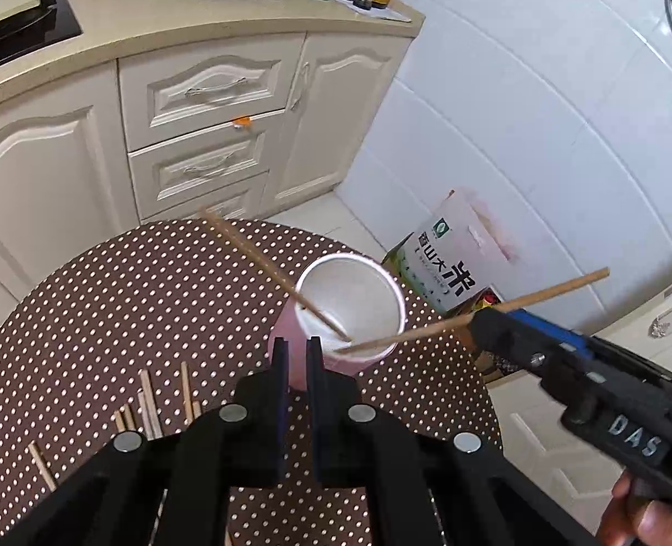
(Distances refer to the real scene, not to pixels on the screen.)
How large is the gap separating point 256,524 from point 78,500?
9.59 inches

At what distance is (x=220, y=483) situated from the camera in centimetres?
5.5

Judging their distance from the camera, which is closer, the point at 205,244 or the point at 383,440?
the point at 383,440

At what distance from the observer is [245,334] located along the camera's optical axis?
0.301 metres

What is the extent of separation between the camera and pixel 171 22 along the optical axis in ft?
1.329

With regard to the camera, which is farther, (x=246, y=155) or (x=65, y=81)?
(x=246, y=155)

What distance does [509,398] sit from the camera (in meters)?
0.892

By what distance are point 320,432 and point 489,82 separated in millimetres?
962

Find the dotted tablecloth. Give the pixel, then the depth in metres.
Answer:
[102,318], 0.257 metres

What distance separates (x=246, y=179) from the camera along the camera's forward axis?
3.035ft

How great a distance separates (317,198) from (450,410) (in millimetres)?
1169

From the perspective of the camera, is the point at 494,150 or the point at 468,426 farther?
the point at 494,150

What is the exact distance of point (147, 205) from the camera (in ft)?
2.327

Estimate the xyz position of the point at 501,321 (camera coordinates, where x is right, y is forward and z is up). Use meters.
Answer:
(0.074, 0.138, -0.022)

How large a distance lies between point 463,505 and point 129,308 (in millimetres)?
307

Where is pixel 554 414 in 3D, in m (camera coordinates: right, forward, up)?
(0.657, 0.788, -0.414)

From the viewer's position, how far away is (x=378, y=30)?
0.712 meters

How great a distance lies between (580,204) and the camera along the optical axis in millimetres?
714
